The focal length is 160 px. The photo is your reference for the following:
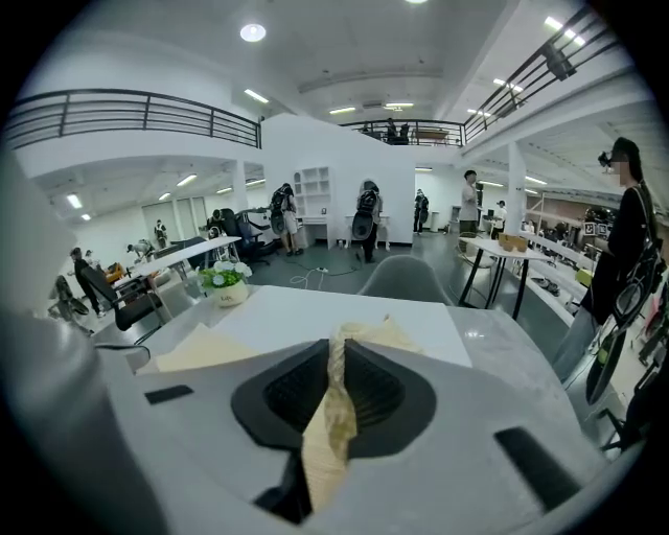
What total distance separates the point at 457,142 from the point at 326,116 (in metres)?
6.11

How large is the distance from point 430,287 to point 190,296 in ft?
9.88

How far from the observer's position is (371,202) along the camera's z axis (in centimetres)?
239.1

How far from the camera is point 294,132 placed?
3.33m

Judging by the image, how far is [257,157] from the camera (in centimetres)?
373.4

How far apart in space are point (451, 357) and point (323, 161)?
4147 millimetres

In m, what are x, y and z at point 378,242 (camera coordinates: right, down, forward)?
(1.037, -0.442, 3.676)

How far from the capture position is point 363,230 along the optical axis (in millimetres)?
2379

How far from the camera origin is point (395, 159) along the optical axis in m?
3.04

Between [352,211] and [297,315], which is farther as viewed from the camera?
[352,211]

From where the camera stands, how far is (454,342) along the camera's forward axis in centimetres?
32.6

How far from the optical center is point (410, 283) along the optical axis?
28.08 inches

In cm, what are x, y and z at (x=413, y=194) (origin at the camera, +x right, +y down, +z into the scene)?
(176.1, -150.6, 320.5)

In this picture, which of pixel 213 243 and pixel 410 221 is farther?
pixel 410 221

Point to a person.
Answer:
(622,241)

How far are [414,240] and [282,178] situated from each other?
13.114 ft

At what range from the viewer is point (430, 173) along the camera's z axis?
4530 millimetres

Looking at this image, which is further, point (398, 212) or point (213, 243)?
point (398, 212)
